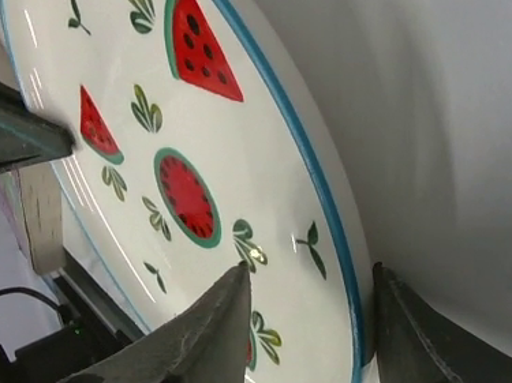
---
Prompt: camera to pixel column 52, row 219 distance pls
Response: 475 mm.

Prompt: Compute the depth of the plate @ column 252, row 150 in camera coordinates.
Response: The camera is 156 mm from the plate @ column 252, row 150.

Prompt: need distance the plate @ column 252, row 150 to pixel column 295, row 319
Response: Around 60 mm, point to point.

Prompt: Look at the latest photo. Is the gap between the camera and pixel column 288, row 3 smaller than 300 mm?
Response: yep

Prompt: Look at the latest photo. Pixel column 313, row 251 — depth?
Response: 152 mm.

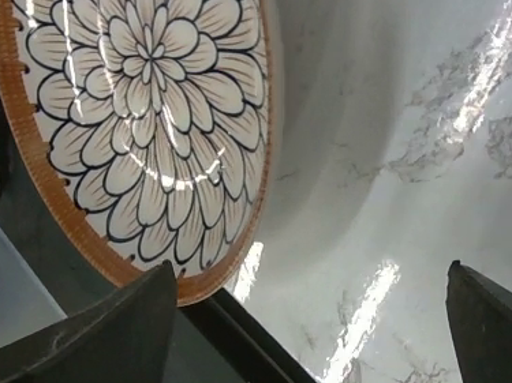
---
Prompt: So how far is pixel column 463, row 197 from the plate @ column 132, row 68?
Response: Roughly 165 mm in a straight line.

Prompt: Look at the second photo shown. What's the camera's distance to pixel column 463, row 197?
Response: Its depth is about 156 mm.

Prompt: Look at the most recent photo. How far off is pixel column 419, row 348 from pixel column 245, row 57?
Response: Roughly 122 mm in a straight line.

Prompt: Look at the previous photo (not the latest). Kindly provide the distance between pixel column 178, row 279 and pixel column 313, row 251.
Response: It comes to 114 mm.

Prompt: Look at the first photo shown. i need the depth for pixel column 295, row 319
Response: About 176 mm.

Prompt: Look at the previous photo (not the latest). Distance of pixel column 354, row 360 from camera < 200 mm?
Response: yep

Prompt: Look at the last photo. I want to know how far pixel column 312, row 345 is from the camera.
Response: I'd estimate 226 mm.

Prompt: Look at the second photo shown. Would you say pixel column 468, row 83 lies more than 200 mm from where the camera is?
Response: nope

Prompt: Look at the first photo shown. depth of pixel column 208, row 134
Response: It's roughly 172 mm from the lens.

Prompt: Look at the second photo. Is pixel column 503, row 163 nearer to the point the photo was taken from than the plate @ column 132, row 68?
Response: yep

